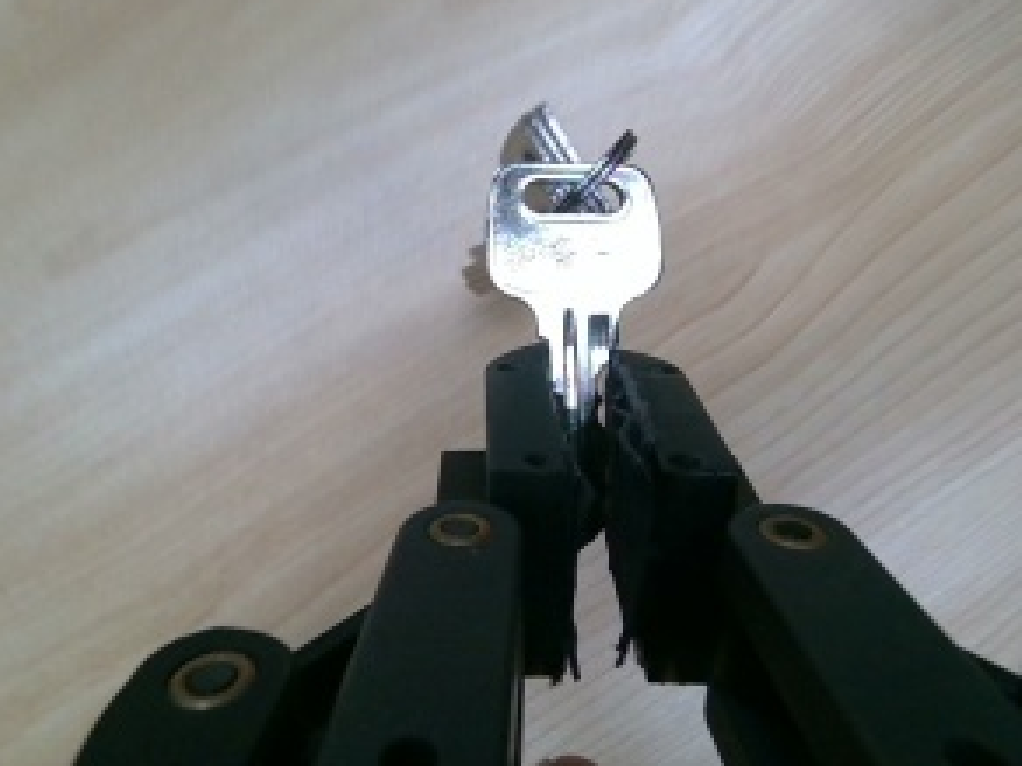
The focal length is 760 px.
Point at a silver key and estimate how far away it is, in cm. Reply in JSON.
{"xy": [572, 260], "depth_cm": 12.5}
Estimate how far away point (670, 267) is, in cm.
19.0
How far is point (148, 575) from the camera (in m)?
0.189
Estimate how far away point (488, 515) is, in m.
0.079
